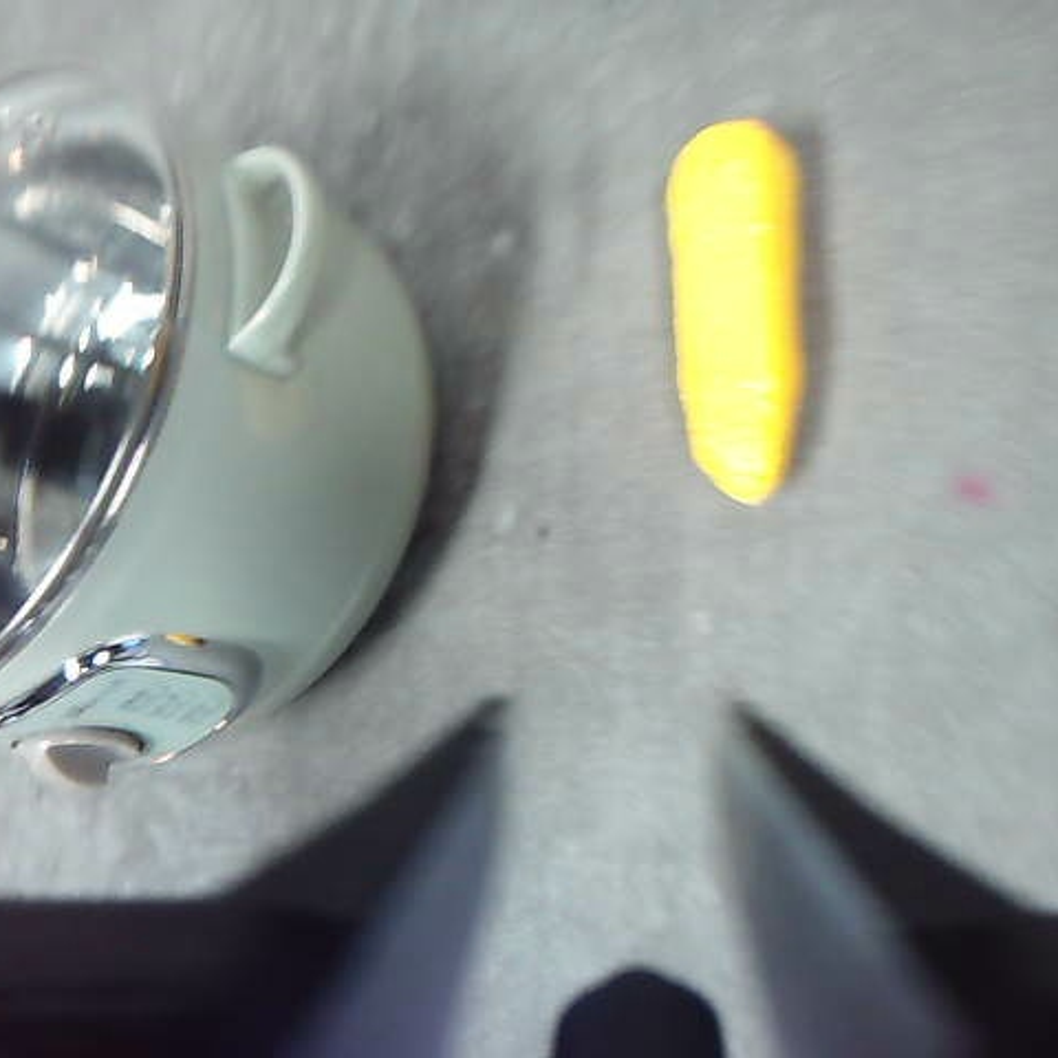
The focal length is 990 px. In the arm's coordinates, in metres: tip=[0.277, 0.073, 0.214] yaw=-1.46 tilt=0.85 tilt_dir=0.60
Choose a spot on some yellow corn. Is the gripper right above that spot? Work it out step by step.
Yellow corn: pixel (732, 186)
Going straight down, the gripper lands at: (950, 841)
Gap right in the image ≈ -0.041 m
Gap up in the image ≈ 0.210 m
Image right, in the arm's axes = (cos(yaw), sin(yaw)) = (cos(-1.46), sin(-1.46)) = (0.111, -0.994)
Image up, in the arm's axes = (-sin(yaw), cos(yaw)) = (0.994, 0.111)
Move = gap right · image right + gap up · image up = -0.041 · (0.111, -0.994) + 0.210 · (0.994, 0.111) = (0.204, 0.064) m
New position = tip + move = (0.277, 0.073) + (0.204, 0.064) = (0.481, 0.137) m
Length of the move = √(0.204² + 0.064²) = 0.214 m
Lined up (within 0.02 m)? 0.214 ≥ 0.02, so no
